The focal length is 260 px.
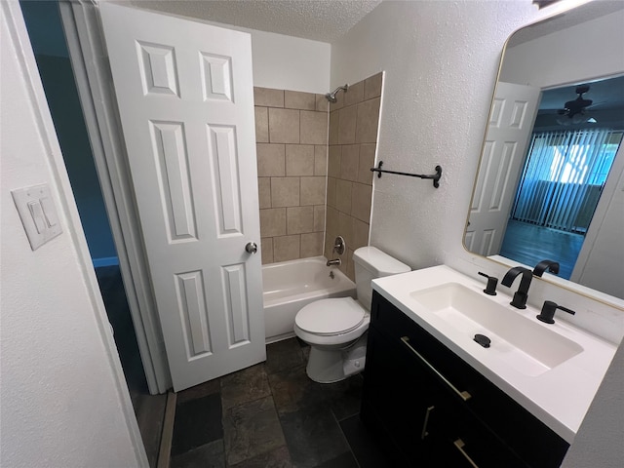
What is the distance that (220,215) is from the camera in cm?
138

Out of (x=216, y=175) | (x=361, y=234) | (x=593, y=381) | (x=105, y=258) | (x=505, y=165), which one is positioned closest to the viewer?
(x=593, y=381)

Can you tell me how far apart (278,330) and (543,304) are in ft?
5.30

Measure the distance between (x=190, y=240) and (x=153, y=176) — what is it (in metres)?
0.35

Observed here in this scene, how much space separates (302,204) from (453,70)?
1.56 m

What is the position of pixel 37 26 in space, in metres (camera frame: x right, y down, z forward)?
(-2.15, -1.62, 2.01)

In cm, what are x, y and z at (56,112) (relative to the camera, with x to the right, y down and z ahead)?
(-279, -132, 280)

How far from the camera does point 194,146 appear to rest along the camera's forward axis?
48.5 inches

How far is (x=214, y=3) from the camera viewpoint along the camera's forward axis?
5.25 feet

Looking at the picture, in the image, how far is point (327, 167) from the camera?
2.45 m

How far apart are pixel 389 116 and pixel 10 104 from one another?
1.59 m

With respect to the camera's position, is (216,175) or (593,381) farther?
(216,175)

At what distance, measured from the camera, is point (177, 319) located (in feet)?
4.73

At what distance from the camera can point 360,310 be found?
1.64m

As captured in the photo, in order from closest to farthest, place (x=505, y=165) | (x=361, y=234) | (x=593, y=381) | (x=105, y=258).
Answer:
(x=593, y=381), (x=505, y=165), (x=361, y=234), (x=105, y=258)

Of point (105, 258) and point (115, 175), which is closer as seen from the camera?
point (115, 175)

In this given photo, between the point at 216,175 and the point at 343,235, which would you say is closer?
the point at 216,175

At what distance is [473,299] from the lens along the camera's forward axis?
43.2 inches

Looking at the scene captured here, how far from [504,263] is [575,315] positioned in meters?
0.27

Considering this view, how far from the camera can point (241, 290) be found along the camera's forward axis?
157cm

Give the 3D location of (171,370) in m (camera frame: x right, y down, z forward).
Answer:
(-0.83, 0.80, 1.51)

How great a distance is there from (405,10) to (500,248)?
52.4 inches

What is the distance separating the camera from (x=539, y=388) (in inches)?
24.8
